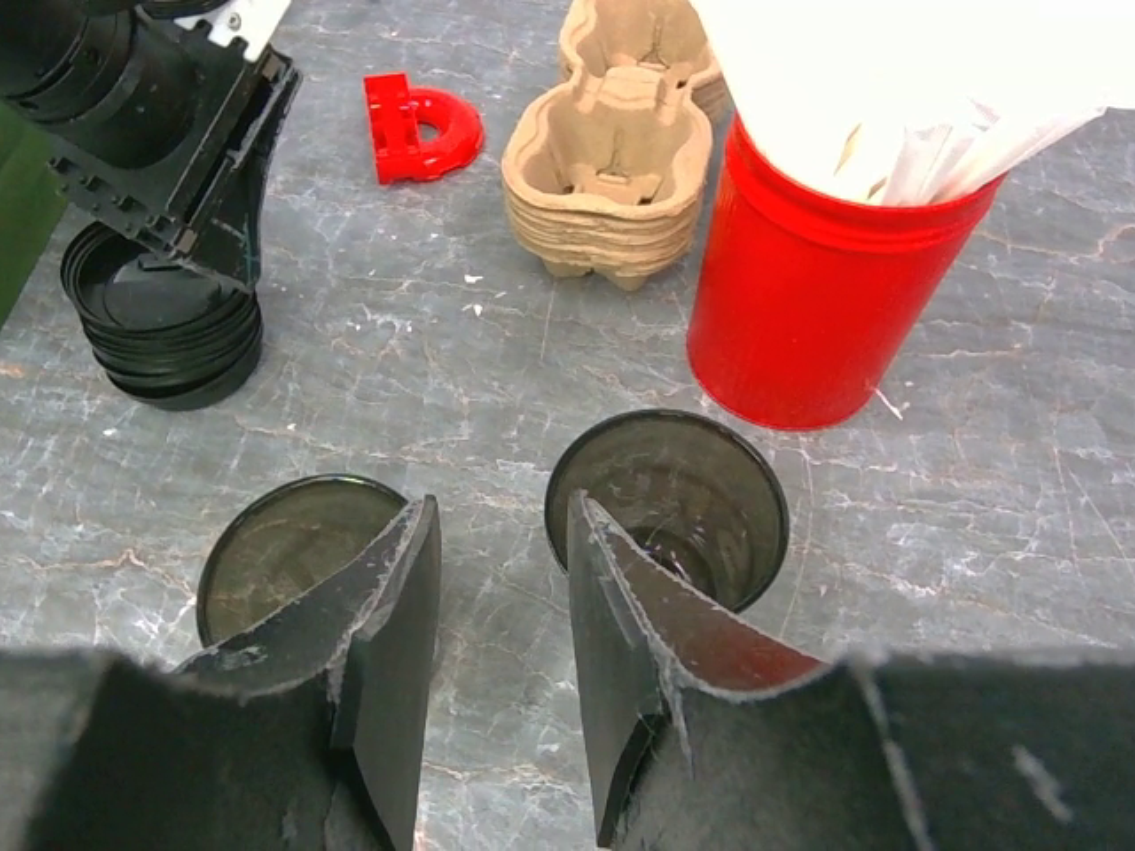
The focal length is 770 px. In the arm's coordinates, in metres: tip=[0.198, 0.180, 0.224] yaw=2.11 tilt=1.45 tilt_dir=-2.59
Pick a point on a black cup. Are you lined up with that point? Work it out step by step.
Black cup: pixel (673, 474)
Going straight down, the gripper lands at: (543, 733)
Error right in the image ~ 0.060 m
Error up in the image ~ 0.094 m
Image right, in the arm's axes = (cos(yaw), sin(yaw)) = (cos(2.11), sin(2.11)) = (-0.513, 0.858)
Image up, in the arm's axes = (-sin(yaw), cos(yaw)) = (-0.858, -0.513)
Move = error right * image right + error up * image up = 0.060 * (-0.513, 0.858) + 0.094 * (-0.858, -0.513) = (-0.111, 0.003) m
New position = tip + move = (0.198, 0.180) + (-0.111, 0.003) = (0.087, 0.183) m
Distance to move = sqrt((-0.111)**2 + 0.003**2) = 0.111 m
Lined up (within 0.02 m)? 0.111 >= 0.02, so no
